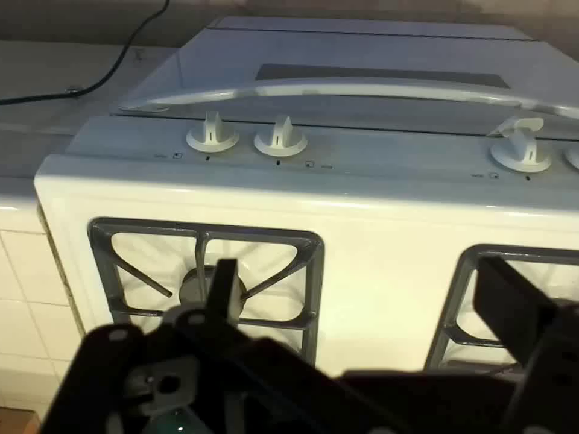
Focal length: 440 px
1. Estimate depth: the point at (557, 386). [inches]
3.3
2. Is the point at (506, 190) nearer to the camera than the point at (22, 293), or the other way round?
point at (506, 190)
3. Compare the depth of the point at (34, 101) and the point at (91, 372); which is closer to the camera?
point at (91, 372)
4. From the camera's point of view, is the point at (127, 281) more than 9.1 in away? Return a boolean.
True
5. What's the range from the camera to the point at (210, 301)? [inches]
5.0
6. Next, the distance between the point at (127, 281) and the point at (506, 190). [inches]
17.1
